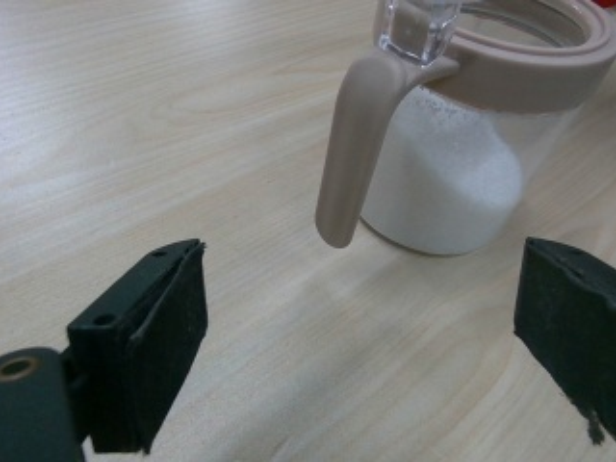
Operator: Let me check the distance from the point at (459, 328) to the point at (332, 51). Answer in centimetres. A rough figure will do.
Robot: about 23 cm
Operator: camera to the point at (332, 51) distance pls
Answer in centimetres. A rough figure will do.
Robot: about 30 cm
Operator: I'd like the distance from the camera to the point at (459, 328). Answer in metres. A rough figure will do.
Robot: about 0.16 m
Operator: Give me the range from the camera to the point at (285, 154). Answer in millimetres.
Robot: about 223 mm
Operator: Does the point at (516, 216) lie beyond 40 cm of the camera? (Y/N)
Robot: N
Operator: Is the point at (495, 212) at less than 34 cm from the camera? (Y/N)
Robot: Y
